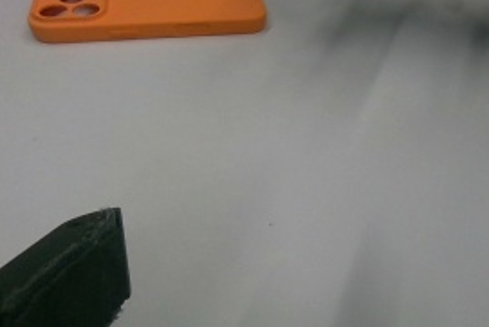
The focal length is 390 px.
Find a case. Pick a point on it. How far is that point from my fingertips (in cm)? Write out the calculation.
Where the fingertips would meet: pixel (316, 223), depth ≈ 11.4 cm
Case: pixel (148, 8), depth ≈ 26.0 cm
Ahead = object depth - fingertip depth = 26.0 - 11.4 = 14.6 cm
Right of the fingertips ≈ -10.0 cm
Down from the fingertips ≈ -13.4 cm
Total distance = sqrt(ahead^2 + right^2 + down^2) = sqrt(14.6^2 + (-10.0)^2 + (-13.4)^2) = 22.2 cm
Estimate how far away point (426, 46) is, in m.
0.282
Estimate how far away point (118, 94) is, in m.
0.219
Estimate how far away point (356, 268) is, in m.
0.166
